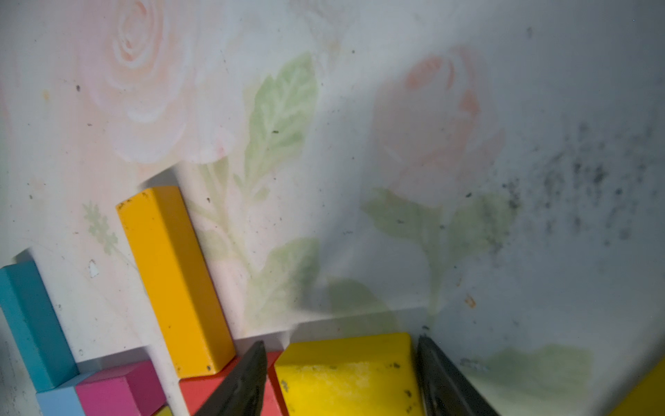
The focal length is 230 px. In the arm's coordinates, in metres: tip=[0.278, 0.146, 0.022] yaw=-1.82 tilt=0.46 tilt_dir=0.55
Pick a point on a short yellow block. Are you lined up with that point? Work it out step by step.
Short yellow block: pixel (345, 374)
Where the gripper would land: (344, 346)
Error right in the picture: about 0.002 m
Error up in the picture: about -0.008 m
Picture right, in the arm's axes = (cos(yaw), sin(yaw)) = (cos(-1.82), sin(-1.82)) = (-0.247, -0.969)
Picture up, in the arm's axes = (-sin(yaw), cos(yaw)) = (0.969, -0.247)
Move = error right * picture right + error up * picture up = 0.002 * (-0.247, -0.969) + (-0.008) * (0.969, -0.247) = (-0.008, 0.000) m
Target = tip + move = (0.278, 0.146) + (-0.008, 0.000) = (0.270, 0.146) m
Distance to move = sqrt((-0.008)^2 + 0.000^2) = 0.008 m
Lined up (within 0.02 m)? 0.008 < 0.02, so yes
